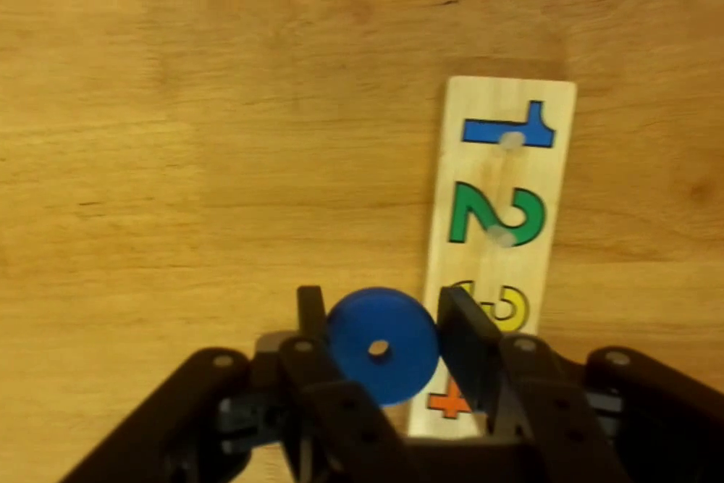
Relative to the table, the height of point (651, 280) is 0.0 inches.
